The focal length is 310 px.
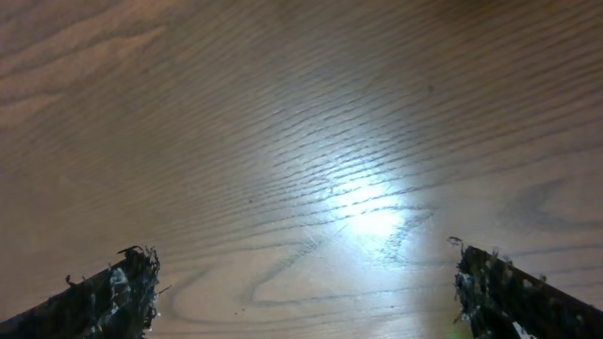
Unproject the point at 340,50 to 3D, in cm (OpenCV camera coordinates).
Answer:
(2.4, -6.8, 17.6)

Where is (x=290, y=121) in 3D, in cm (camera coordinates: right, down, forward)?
(-0.5, -3.0, 20.0)

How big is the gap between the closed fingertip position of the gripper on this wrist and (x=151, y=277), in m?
0.05

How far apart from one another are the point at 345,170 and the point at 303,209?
1.77 inches

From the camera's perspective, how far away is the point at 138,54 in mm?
199

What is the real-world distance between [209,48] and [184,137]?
0.07 m

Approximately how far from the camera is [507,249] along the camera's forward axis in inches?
8.36

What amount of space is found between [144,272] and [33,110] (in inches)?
8.91

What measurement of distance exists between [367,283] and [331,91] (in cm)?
16.0

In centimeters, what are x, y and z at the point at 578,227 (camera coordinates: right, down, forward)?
(18.1, 3.8, 19.6)

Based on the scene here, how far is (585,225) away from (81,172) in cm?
37.2

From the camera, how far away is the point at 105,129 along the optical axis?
230 mm

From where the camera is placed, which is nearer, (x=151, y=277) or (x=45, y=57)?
(x=151, y=277)

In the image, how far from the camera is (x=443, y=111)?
0.591 ft

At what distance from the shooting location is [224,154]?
0.724 feet

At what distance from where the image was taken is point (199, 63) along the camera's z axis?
0.19 m

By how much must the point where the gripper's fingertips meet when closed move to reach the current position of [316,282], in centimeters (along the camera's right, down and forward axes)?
(1.5, 6.3, 16.6)

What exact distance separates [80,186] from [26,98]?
7.8cm

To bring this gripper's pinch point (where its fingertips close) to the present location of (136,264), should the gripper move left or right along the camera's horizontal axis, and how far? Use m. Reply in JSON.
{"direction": "left", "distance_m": 0.046}

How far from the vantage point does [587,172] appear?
0.18 metres

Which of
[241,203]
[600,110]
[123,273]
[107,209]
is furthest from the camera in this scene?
[107,209]

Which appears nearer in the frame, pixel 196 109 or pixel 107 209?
pixel 196 109

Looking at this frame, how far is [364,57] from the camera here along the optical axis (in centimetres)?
17.5

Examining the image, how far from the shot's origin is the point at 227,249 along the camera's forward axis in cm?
26.2

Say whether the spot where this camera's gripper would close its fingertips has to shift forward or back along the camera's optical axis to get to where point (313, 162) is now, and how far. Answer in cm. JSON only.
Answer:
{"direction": "forward", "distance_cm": 11.5}

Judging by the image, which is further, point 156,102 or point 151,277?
point 156,102

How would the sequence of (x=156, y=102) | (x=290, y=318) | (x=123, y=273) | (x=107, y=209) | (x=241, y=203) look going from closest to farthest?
(x=123, y=273)
(x=156, y=102)
(x=241, y=203)
(x=107, y=209)
(x=290, y=318)
